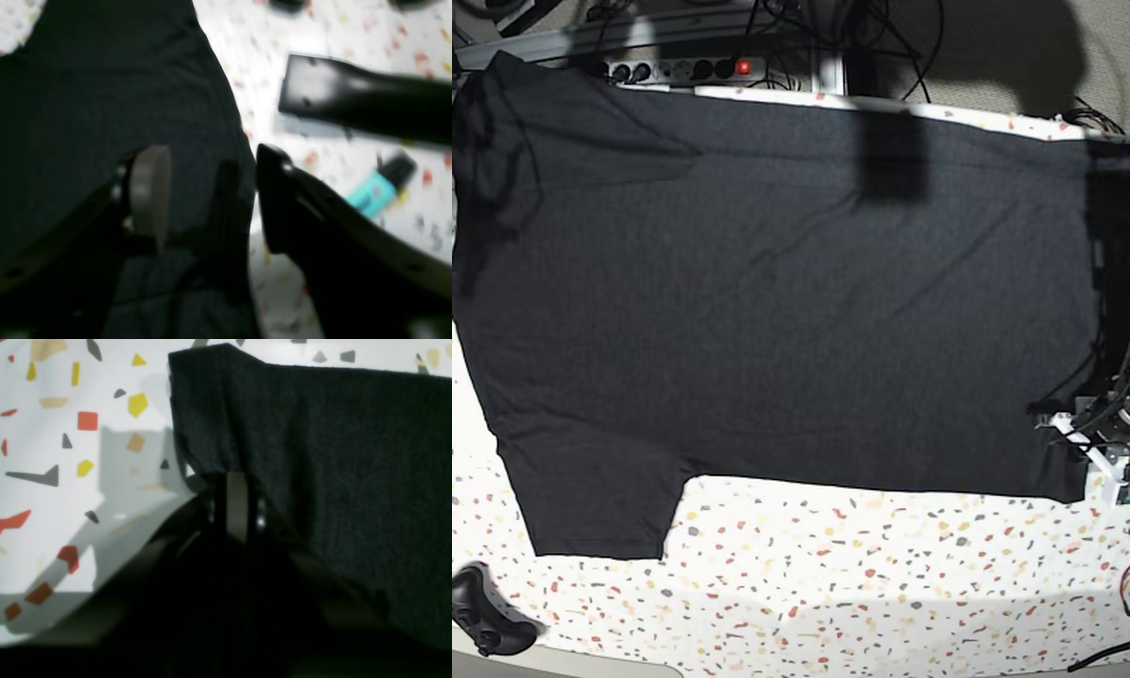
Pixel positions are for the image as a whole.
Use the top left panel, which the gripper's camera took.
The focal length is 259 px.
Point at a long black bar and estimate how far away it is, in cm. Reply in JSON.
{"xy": [383, 111], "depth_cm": 22.4}
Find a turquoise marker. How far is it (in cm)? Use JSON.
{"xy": [378, 186], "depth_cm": 22.0}
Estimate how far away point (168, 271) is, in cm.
23.0
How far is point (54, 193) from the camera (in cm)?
25.4
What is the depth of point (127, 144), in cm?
25.8
